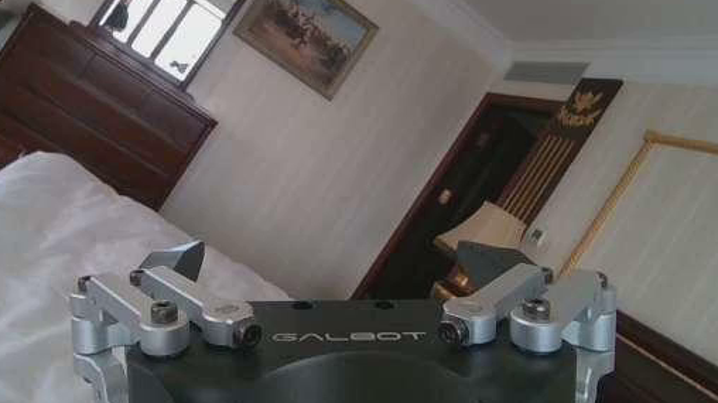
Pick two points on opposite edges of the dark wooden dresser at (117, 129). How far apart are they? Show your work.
True size ≈ 111.2 cm
Endpoints: (1, 52), (181, 172)
Size in pixels = √((181 − 1)² + (172 − 52)²) = 216 px
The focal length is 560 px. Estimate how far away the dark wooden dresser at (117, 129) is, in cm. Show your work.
Depth = focal length × true size / size in pixels = 560 × 111.2 / 216 = 288.3 cm
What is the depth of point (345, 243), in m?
3.894
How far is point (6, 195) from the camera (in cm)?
110.7
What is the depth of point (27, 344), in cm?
73.3
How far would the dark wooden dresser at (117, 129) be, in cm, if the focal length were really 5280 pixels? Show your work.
Depth = focal length × true size / size in pixels = 5280 × 111.2 / 216 = 2718.2 cm
